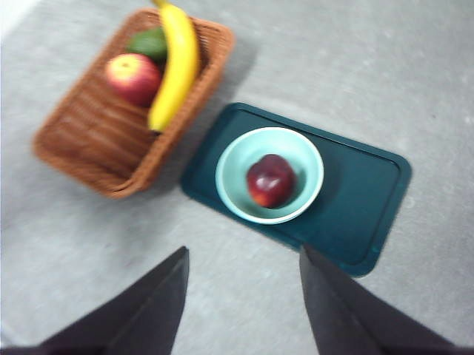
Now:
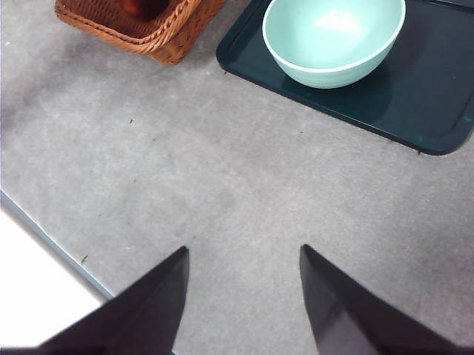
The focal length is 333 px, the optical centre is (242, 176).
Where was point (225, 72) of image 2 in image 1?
[189, 199]
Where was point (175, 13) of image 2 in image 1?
[147, 163]
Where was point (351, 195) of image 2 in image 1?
[295, 313]
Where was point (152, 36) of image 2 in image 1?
[128, 183]
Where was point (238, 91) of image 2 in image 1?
[200, 217]
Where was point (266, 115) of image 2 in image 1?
[225, 240]
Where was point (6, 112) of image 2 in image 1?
out of view
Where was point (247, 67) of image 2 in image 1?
[207, 196]
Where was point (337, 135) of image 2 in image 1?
[282, 259]
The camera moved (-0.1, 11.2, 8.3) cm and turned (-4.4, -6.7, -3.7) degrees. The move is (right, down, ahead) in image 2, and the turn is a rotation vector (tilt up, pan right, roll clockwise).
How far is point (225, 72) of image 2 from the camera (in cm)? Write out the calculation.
Match in image 1: (189, 199)
Lens distortion: small
Without the rotation = (189, 199) rotated by (4.4, 6.7, 3.7) degrees = (228, 171)
Disparity in y = 171 - 72 = 99 px
Pixels from centre = 171 - 176 = -5 px
Depth = (focal length * move down - pixels from centre * move ahead) / disparity = (333 * 11.2 - (-5) * 8.3) / 99 = (3729.6 - (-41.5)) / 99 = 3771.1 / 99 = 38.1 cm
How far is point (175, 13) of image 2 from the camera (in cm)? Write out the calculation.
Match in image 1: (147, 163)
Lens distortion: small
Without the rotation = (147, 163) rotated by (4.4, 6.7, 3.7) degrees = (189, 133)
Disparity in y = 133 - 13 = 120 px
Pixels from centre = 133 - 176 = -43 px
Depth = (focal length * move down - pixels from centre * move ahead) / disparity = (333 * 11.2 - (-43) * 8.3) / 120 = (3729.6 - (-356.9)) / 120 = 4086.5 / 120 = 34.1 cm
